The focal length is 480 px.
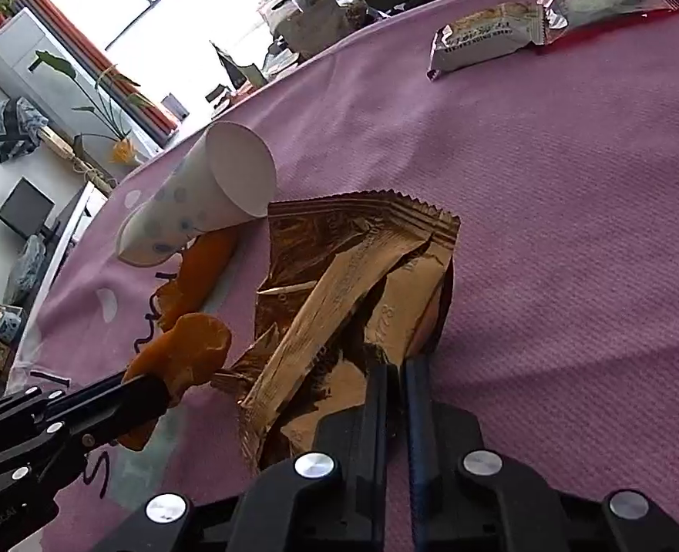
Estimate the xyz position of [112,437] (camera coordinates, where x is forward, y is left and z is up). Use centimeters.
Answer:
(16.3, 9.0, -6.3)

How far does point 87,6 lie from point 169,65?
1224 mm

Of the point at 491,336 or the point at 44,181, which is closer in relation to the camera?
the point at 491,336

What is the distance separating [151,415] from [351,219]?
0.114 m

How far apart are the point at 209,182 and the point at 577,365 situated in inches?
7.07

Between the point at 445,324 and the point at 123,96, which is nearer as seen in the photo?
the point at 445,324

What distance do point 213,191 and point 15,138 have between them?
10.911 feet

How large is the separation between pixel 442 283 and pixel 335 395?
0.144ft

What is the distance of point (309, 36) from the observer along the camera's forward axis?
1.027 meters

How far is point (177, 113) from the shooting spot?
385.1 cm

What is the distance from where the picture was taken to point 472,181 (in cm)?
17.2

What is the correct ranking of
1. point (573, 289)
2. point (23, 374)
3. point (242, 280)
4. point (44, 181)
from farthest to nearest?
point (44, 181) → point (23, 374) → point (242, 280) → point (573, 289)

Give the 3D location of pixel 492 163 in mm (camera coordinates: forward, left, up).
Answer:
(172, -58, 43)

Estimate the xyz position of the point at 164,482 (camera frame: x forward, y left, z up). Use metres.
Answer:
(0.176, 0.075, -0.086)

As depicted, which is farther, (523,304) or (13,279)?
(13,279)

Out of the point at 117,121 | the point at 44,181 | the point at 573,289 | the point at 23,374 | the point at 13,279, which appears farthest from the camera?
the point at 117,121

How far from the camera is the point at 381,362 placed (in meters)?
0.121

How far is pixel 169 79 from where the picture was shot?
4262mm

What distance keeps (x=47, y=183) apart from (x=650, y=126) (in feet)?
11.602

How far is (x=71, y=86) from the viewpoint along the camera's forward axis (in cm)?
288.0

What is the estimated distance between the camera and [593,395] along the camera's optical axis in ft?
0.336

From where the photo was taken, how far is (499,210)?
156 mm

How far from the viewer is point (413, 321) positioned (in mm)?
128
